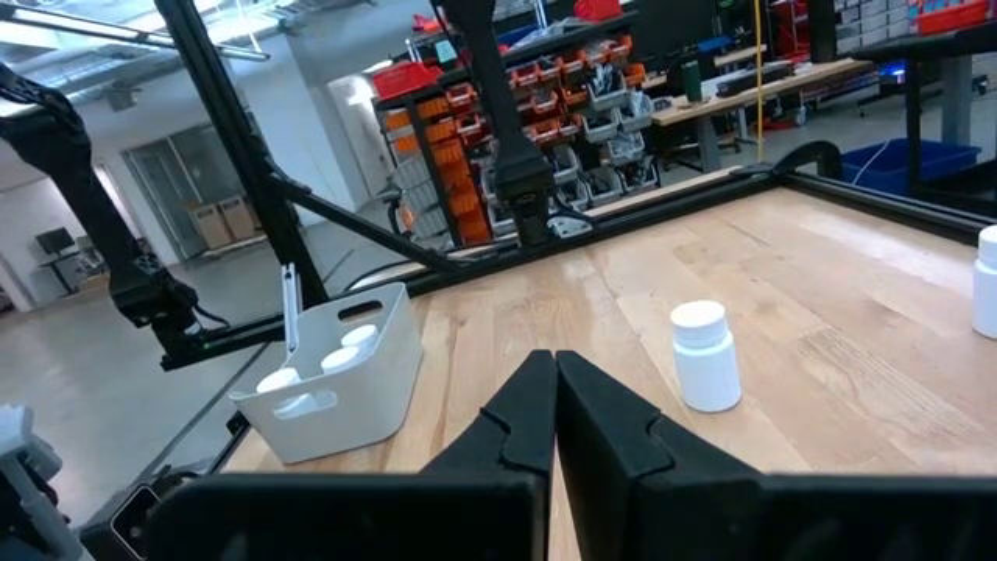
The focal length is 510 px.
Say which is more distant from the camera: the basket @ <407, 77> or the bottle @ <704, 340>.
basket
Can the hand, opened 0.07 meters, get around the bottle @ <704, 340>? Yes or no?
yes
